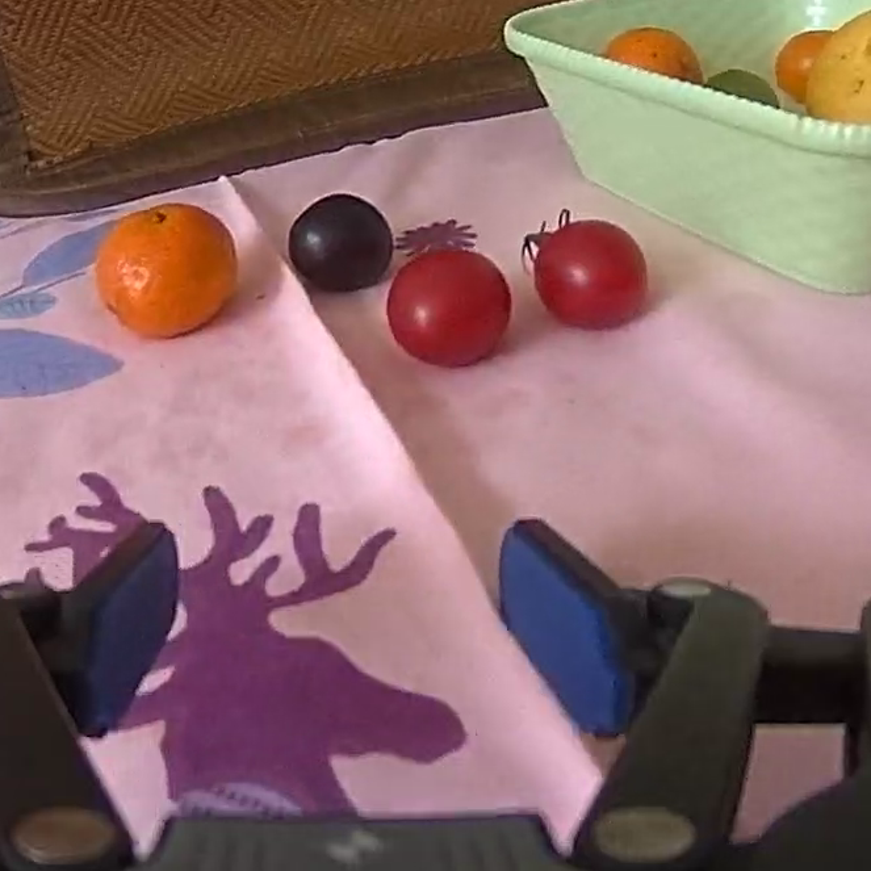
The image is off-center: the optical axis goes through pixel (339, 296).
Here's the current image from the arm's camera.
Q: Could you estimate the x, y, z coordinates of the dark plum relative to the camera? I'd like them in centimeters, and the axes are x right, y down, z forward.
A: (-0.4, -2.1, 27.5)
